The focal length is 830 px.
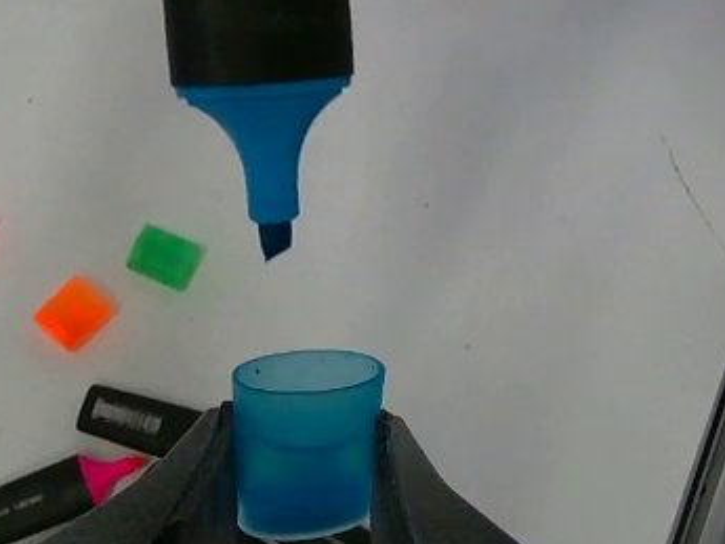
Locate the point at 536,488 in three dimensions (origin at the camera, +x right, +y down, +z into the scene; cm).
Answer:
(9.0, 11.2, 41.9)

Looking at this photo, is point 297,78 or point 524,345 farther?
point 524,345

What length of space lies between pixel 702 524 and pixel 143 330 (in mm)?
308

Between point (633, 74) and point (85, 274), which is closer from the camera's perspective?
point (85, 274)

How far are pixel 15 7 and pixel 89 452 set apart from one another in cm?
25.9

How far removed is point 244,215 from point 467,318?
133 millimetres

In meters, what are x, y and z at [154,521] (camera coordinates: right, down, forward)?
(-0.023, 0.028, 0.090)

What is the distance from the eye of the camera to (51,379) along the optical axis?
0.39m

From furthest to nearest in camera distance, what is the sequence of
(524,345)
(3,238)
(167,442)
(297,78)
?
(524,345), (3,238), (167,442), (297,78)

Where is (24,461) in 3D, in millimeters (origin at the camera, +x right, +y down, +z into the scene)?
(-160, 89, 378)

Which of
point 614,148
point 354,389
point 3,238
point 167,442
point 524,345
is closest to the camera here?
point 354,389

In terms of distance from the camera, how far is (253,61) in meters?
0.11

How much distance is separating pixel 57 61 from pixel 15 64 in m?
0.02

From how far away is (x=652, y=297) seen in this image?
475 millimetres

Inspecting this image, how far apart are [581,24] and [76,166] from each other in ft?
1.07

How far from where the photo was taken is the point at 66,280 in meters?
0.41

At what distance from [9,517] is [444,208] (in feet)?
0.91

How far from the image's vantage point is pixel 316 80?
0.384 feet

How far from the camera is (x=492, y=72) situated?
514 millimetres

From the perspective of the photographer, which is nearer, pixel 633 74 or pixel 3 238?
pixel 3 238

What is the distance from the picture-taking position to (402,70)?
0.50 meters

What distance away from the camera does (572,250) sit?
476mm

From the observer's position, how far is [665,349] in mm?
463
